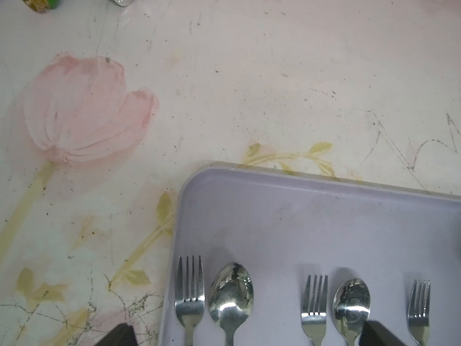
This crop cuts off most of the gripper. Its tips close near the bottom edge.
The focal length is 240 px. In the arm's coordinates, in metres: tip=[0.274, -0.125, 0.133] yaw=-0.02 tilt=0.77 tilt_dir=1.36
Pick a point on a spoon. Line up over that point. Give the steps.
Spoon: pixel (229, 303)
Going straight down, the gripper lands at: (226, 306)
Offset right in the image ≈ 0.003 m
Offset up in the image ≈ 0.002 m
Image right, in the arm's axes = (cos(yaw), sin(yaw)) = (cos(-0.02), sin(-0.02)) = (1.000, -0.020)
Image up, in the arm's axes = (-sin(yaw), cos(yaw)) = (0.020, 1.000)
Move = offset right * image right + offset up * image up = 0.003 * (1.000, -0.020) + 0.002 * (0.020, 1.000) = (0.003, 0.002) m
Target = tip + move = (0.274, -0.125) + (0.003, 0.002) = (0.277, -0.123) m
Distance to move = sqrt(0.003^2 + 0.002^2) = 0.004 m
Lined up already (within 0.02 m)? 0.004 < 0.02, so yes
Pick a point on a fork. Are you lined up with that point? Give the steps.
Fork: pixel (190, 291)
Going straight down, the gripper lands at: (226, 306)
Offset right in the image ≈ -0.029 m
Offset up in the image ≈ 0.010 m
Image right, in the arm's axes = (cos(yaw), sin(yaw)) = (cos(-0.02), sin(-0.02)) = (1.000, -0.020)
Image up, in the arm's axes = (-sin(yaw), cos(yaw)) = (0.020, 1.000)
Move = offset right * image right + offset up * image up = -0.029 * (1.000, -0.020) + 0.010 * (0.020, 1.000) = (-0.029, 0.011) m
Target = tip + move = (0.274, -0.125) + (-0.029, 0.011) = (0.245, -0.114) m
Distance to move = sqrt((-0.029)^2 + 0.011^2) = 0.031 m
Lined up (within 0.02 m)? 0.031 >= 0.02, so no
